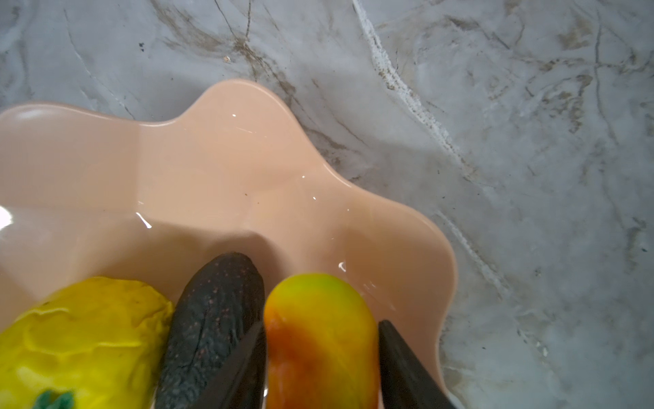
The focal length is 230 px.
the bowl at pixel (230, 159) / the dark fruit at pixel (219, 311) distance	6.7 centimetres
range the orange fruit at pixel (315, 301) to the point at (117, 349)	7.9 centimetres
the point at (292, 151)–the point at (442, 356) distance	15.2 centimetres
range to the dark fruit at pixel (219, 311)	10.6 centimetres
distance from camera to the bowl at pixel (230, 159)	11.4 centimetres
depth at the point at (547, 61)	16.8 centimetres
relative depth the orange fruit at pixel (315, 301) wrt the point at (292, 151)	-2.1 centimetres
